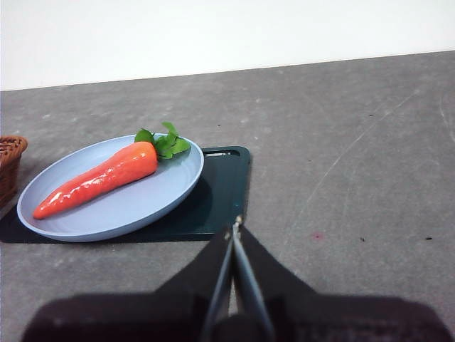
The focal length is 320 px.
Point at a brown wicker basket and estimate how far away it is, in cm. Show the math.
Location: (13, 145)
Edges: (13, 135), (13, 195)
Size in the image = 195 − 135 = 60 px
Physical size ≈ 7.4 cm
Distance = focal length × physical size / size in the image = 320 × 7.4 / 60 = 39.5 cm
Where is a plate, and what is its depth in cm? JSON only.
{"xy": [117, 213], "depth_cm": 33.7}
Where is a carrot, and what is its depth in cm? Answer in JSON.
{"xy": [135, 162], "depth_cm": 36.2}
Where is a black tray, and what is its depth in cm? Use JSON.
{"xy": [212, 206], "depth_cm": 33.3}
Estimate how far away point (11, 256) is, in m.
0.31
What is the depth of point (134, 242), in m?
0.31
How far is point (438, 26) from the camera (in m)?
0.64
